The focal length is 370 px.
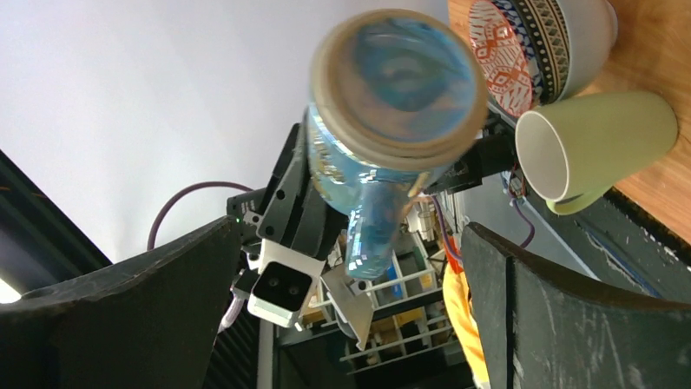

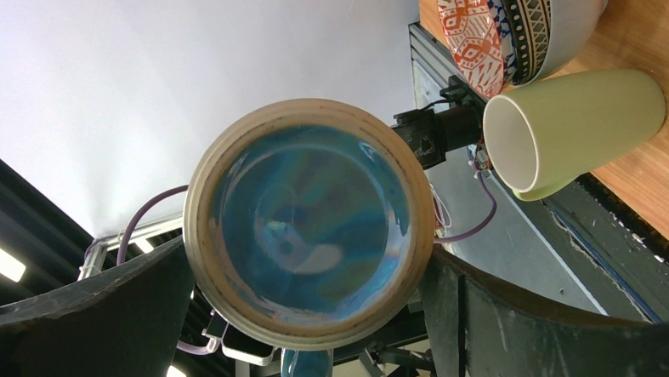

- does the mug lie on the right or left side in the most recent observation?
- Right
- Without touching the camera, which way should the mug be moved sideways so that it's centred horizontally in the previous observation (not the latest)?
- Left
